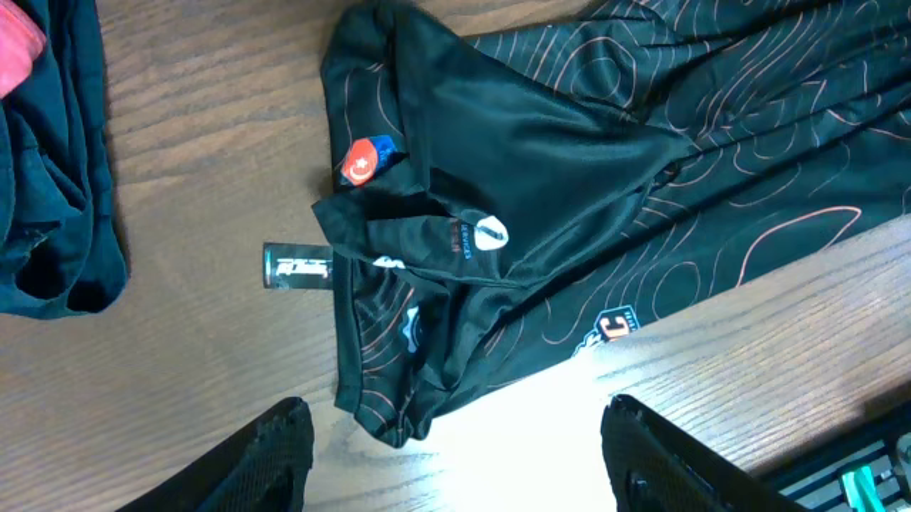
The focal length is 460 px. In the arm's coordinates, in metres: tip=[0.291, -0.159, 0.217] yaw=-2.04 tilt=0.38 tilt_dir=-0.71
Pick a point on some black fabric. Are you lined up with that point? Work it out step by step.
Black fabric: pixel (672, 135)
Where the gripper would land: (427, 281)
Error right in the picture ≈ 0.158 m
Error up in the picture ≈ 0.097 m
Picture right, in the arm's axes = (cos(yaw), sin(yaw)) = (cos(-2.04), sin(-2.04)) = (-0.452, -0.892)
Picture up, in the arm's axes = (-sin(yaw), cos(yaw)) = (0.892, -0.452)
Move = error right · picture right + error up · picture up = 0.158 · (-0.452, -0.892) + 0.097 · (0.892, -0.452) = (0.015, -0.185) m
Target = tip + move = (0.291, -0.159) + (0.015, -0.185) = (0.306, -0.344) m
Length of the move = √(0.015² + (-0.185)²) = 0.186 m
Lined up (within 0.02 m)? 0.186 ≥ 0.02, so no
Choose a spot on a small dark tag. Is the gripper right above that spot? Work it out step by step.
Small dark tag: pixel (295, 263)
Where the gripper would land: (427, 281)
Error right in the picture ≈ -0.089 m
Error up in the picture ≈ 0.009 m
Picture right, in the arm's axes = (cos(yaw), sin(yaw)) = (cos(-2.04), sin(-2.04)) = (-0.452, -0.892)
Picture up, in the arm's axes = (-sin(yaw), cos(yaw)) = (0.892, -0.452)
Move = error right · picture right + error up · picture up = -0.089 · (-0.452, -0.892) + 0.009 · (0.892, -0.452) = (0.048, 0.075) m
Target = tip + move = (0.291, -0.159) + (0.048, 0.075) = (0.339, -0.084) m
Length of the move = √(0.048² + 0.075²) = 0.089 m
Lined up (within 0.02 m)? 0.089 ≥ 0.02, so no
